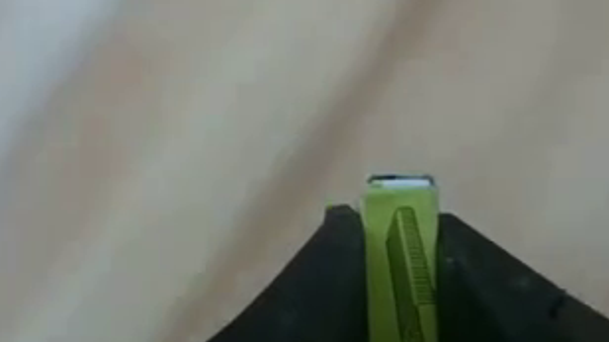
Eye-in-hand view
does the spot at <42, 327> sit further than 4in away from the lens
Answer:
yes
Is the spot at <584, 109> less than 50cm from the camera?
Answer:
yes
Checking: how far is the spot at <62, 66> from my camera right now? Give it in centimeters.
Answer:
26.0cm
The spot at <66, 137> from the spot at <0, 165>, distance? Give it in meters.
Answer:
0.030m
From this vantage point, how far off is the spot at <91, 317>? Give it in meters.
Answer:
0.241m
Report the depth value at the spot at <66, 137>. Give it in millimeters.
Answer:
255mm
